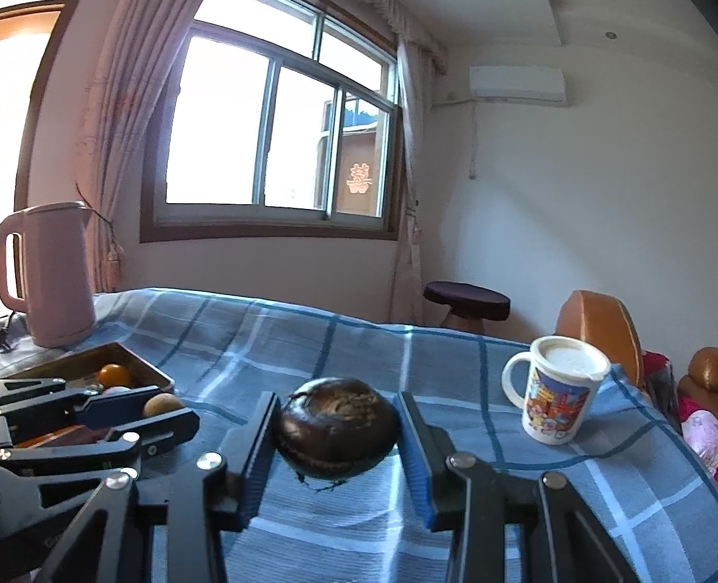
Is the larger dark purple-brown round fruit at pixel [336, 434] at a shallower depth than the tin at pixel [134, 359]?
yes

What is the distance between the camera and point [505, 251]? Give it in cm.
Depth: 229 cm.

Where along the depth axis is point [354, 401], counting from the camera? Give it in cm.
It's about 10 cm away.

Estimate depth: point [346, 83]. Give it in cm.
Around 176 cm.

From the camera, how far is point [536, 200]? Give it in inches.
Around 82 in.

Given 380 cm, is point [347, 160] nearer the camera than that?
yes

